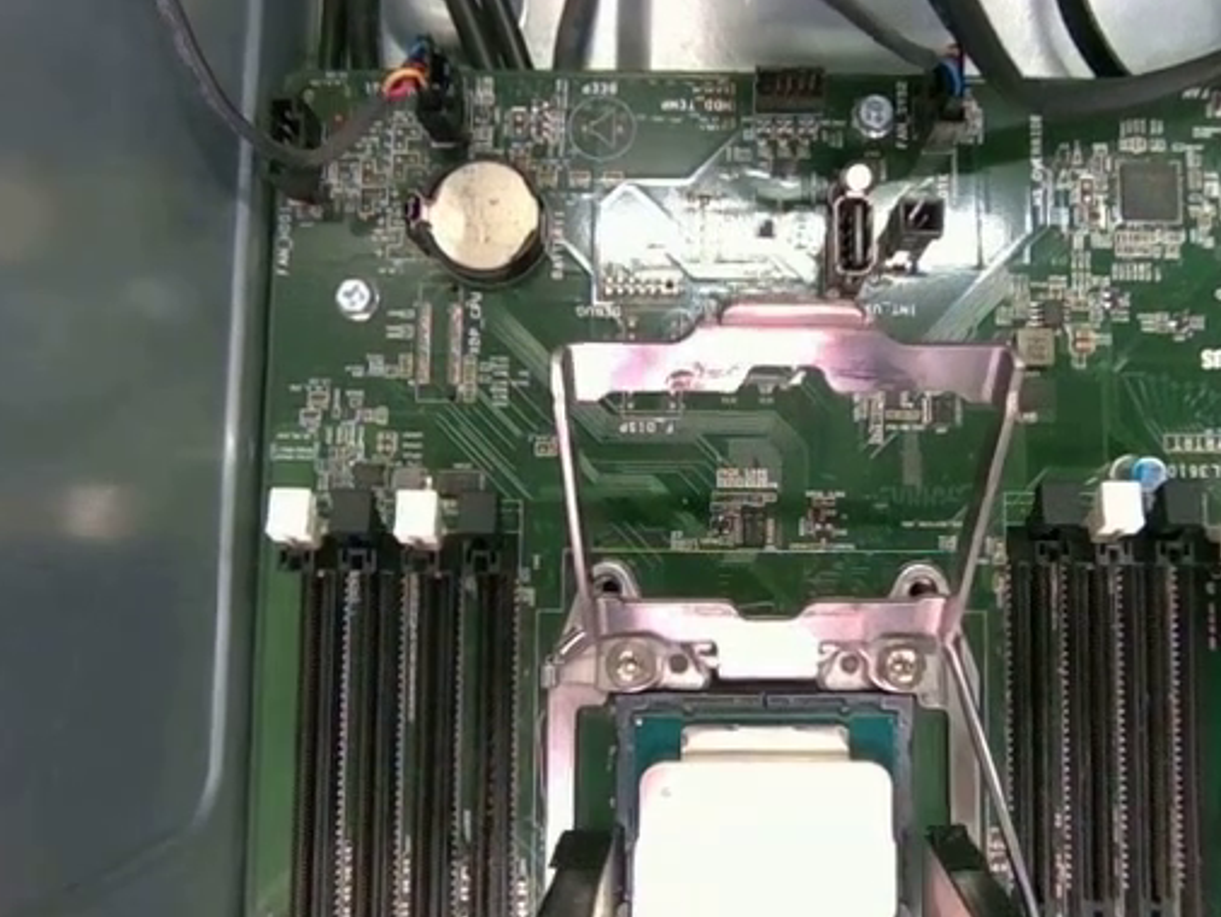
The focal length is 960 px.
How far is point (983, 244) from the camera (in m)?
0.177
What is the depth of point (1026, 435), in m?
0.173
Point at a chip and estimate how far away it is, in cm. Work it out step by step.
Location: (1149, 194)
Edge pixels: (1118, 191), (1181, 191)
Size in the image = 1181 - 1118 = 63 px
True size: about 1.2 cm
Distance from the camera = focal length * true size / size in the image = 960 * 1.2 / 63 = 18.3 cm
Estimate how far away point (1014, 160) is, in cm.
17.8
